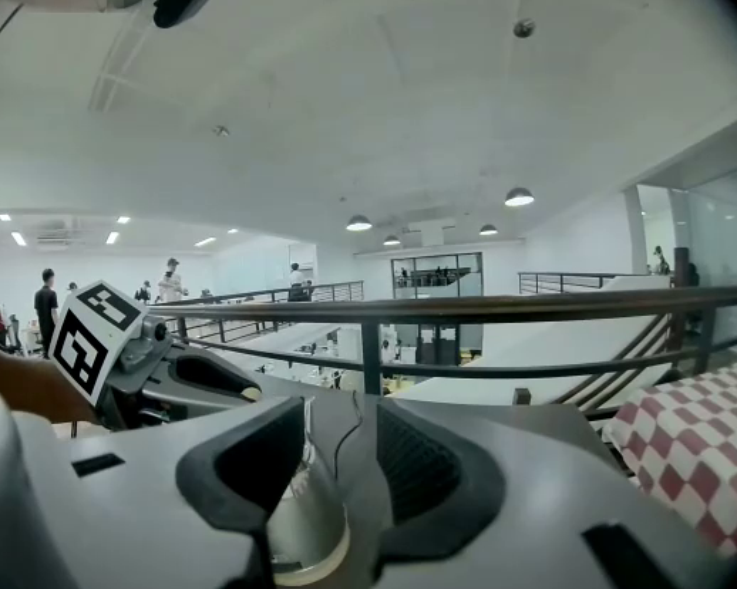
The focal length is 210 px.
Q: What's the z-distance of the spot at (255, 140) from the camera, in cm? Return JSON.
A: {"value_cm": 261.3}
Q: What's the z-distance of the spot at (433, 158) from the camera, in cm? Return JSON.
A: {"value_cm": 378.9}
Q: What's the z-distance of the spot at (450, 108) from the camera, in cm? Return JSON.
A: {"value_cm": 256.1}
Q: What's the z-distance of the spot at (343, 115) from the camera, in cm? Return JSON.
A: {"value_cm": 263.4}
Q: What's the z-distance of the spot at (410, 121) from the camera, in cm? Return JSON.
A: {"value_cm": 286.9}
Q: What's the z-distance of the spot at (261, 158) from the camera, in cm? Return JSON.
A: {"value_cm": 302.4}
